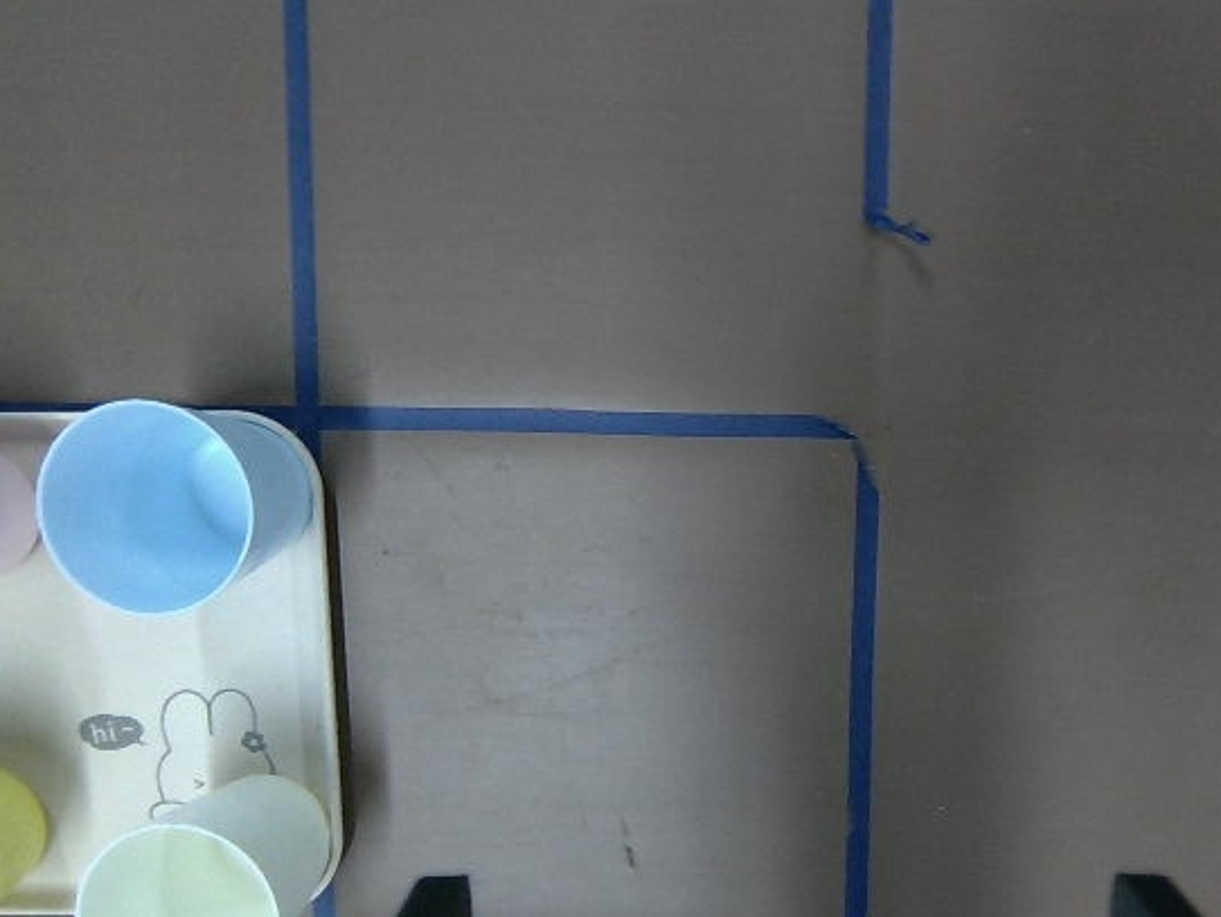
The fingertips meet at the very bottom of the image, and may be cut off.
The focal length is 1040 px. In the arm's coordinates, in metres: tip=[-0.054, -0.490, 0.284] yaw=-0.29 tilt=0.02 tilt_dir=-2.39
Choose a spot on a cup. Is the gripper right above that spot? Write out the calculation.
Cup: pixel (190, 904)
Where the gripper would land: (755, 573)
Error right in the picture ≈ -0.226 m
Error up in the picture ≈ -0.122 m
Picture right, in the arm's axes = (cos(yaw), sin(yaw)) = (cos(-0.29), sin(-0.29)) = (0.958, -0.286)
Picture up, in the arm's axes = (-sin(yaw), cos(yaw)) = (0.286, 0.958)
Move = error right × picture right + error up × picture up = -0.226 × (0.958, -0.286) + (-0.122) × (0.286, 0.958) = (-0.251, -0.052) m
Target = tip + move = (-0.054, -0.490) + (-0.251, -0.052) = (-0.305, -0.542) m
Length of the move = √((-0.251)² + (-0.052)²) = 0.256 m
Lined up (within 0.02 m)? 0.256 ≥ 0.02, so no
